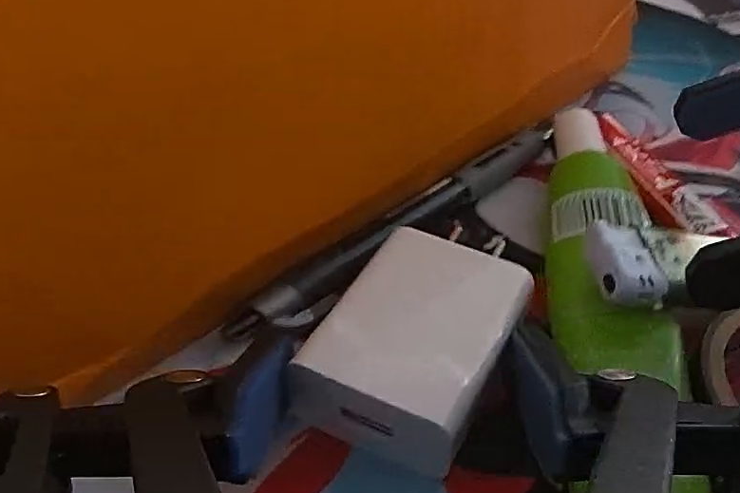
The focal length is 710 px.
[request] With the camera held level facing south, which way from centre lies the orange box near x=96, y=73, west or east?
1: west
2: east
[reply] 2
[request] If the green tube were pushed sideways toward the image's nearest edge, would it go right or left?
1: left
2: right
[reply] 2
[request] Suppose the green tube stays put and the white charger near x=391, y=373 is blown toward it. Would the white charger drift to the right in the photo?
1: no
2: yes
[reply] 2
[request] To centre the orange box near x=96, y=73 by trimming the frame, which side should I trim, right or left?
1: right
2: left
[reply] 1
